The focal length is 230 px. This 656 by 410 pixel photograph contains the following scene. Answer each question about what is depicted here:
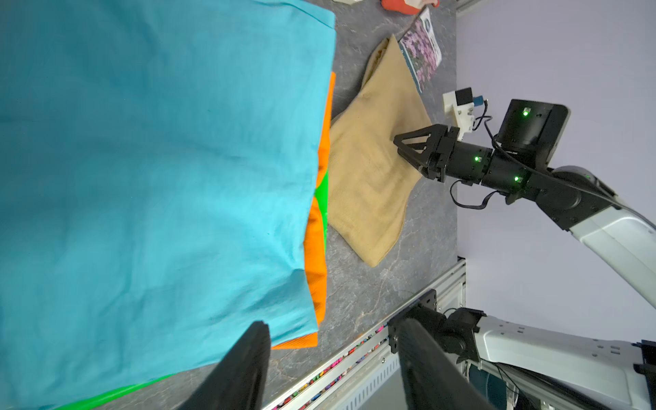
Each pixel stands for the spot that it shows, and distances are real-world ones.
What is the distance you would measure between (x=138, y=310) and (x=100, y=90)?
0.372 feet

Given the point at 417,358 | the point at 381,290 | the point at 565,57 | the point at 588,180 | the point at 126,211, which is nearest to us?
the point at 417,358

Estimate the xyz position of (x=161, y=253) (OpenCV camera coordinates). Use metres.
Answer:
(-0.099, 0.029, 0.136)

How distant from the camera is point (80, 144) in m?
0.116

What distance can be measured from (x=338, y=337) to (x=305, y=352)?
6.7 centimetres

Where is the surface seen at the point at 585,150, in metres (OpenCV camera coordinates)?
(0.590, -0.111, 0.526)

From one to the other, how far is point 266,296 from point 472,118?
40.2 cm

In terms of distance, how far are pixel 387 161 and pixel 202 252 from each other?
0.348m

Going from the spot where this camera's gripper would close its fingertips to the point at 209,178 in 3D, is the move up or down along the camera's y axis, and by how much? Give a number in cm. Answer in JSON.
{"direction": "up", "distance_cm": 6.5}

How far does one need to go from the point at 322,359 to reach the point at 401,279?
240 mm

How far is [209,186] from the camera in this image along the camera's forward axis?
14.9 cm

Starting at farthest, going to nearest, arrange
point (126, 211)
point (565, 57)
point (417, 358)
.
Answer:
point (565, 57) > point (126, 211) > point (417, 358)

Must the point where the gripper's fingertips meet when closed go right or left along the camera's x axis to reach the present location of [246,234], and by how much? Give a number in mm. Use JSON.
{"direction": "left", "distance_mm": 61}

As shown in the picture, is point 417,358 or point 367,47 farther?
point 367,47

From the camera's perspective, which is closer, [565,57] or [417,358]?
[417,358]

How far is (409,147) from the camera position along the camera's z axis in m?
0.392

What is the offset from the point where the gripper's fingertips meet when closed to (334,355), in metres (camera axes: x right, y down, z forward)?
(0.010, 0.197, 0.300)

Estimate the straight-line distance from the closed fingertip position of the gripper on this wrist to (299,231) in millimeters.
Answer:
108

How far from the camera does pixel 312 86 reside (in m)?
0.172

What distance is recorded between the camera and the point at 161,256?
13.6 cm

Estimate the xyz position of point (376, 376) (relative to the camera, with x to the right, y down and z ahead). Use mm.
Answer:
(97, 334, 468)

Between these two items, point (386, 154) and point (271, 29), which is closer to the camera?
point (271, 29)

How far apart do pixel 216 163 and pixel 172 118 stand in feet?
0.109

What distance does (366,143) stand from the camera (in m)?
0.392

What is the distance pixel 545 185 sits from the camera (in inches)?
11.48

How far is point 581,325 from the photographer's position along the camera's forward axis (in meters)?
0.555

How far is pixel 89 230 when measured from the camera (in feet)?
0.388
